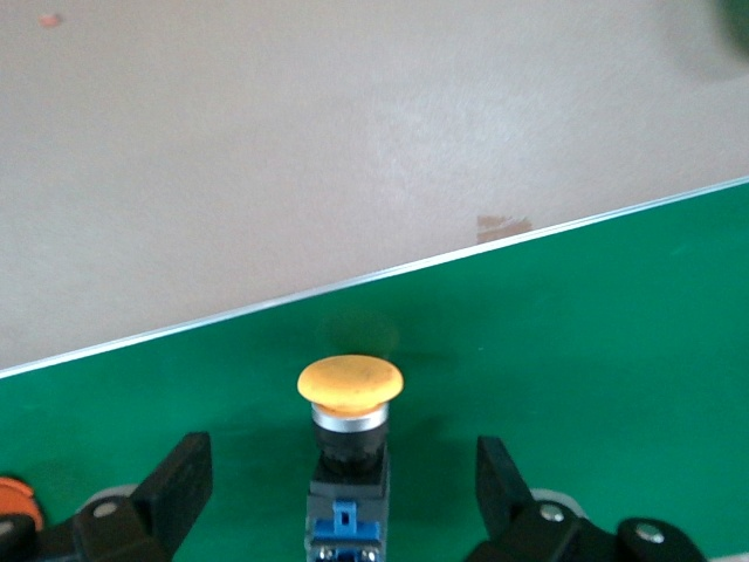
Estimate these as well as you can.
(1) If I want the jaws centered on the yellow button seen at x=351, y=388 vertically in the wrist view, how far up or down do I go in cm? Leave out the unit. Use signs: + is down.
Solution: -2.3
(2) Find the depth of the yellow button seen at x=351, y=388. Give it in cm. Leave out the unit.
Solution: 15.9
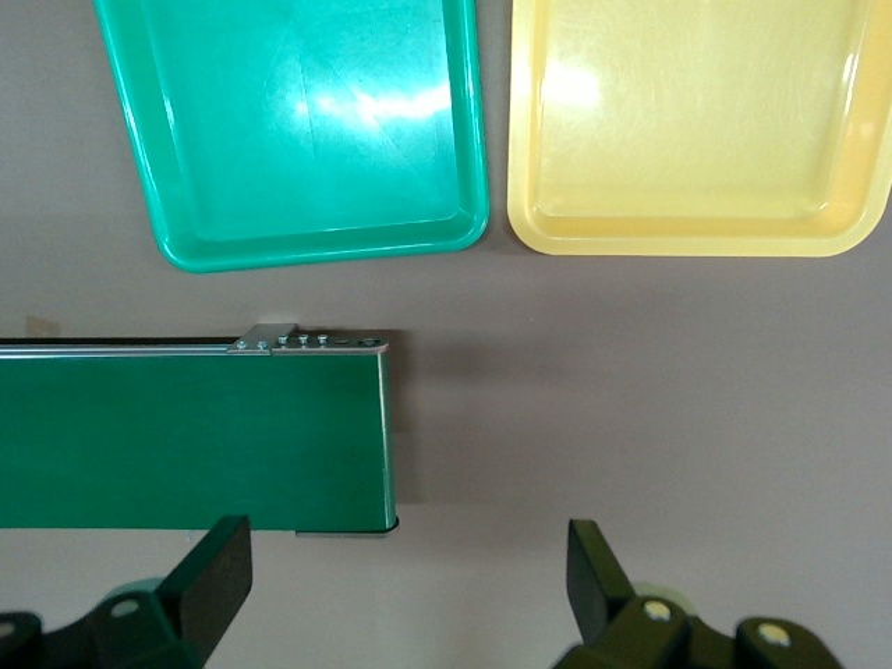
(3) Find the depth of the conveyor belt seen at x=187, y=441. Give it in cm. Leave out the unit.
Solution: 40.7
